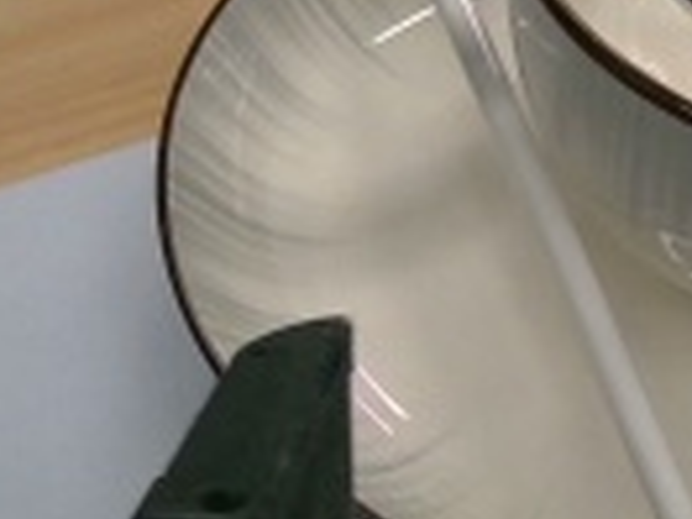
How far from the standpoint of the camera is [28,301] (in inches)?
8.55

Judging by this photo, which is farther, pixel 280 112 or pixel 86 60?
pixel 86 60

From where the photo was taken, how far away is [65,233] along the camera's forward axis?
22.7 cm

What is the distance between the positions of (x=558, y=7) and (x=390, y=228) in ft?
0.238

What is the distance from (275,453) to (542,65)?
0.088 meters

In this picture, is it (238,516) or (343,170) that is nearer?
(238,516)

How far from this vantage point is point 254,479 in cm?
7.8

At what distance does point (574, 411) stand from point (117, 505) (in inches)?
2.98

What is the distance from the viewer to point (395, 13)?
0.760 ft

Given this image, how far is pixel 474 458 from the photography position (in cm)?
17.6

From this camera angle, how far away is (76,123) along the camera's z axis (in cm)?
27.6

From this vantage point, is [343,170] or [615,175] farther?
[343,170]

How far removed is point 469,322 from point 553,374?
0.018m

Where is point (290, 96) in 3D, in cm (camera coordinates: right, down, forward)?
(-1.0, -3.0, 21.8)

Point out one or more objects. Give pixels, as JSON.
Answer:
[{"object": "thin white stick", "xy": [642, 422]}]

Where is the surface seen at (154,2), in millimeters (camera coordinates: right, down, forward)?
(-47, -65, 302)

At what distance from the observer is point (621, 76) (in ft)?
0.446

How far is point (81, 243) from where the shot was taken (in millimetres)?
225
